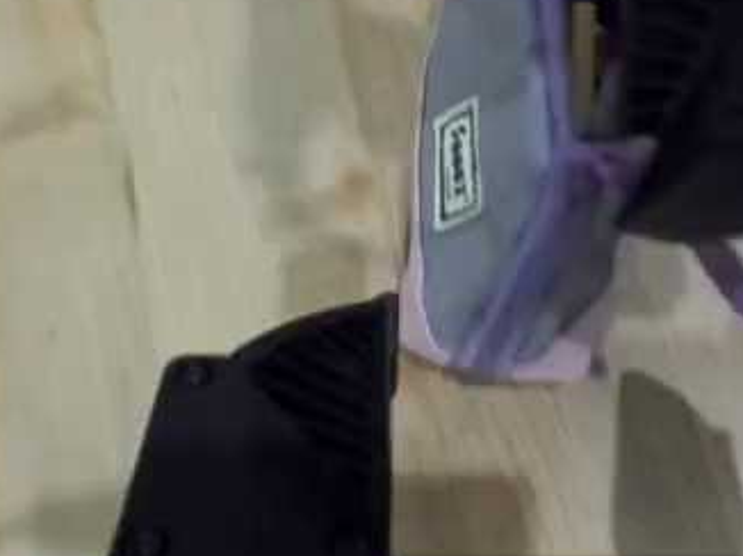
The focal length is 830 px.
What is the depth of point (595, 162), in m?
0.218
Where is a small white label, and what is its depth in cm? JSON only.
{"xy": [456, 126], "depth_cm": 26.4}
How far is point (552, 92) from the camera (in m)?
0.226
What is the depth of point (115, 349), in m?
0.299
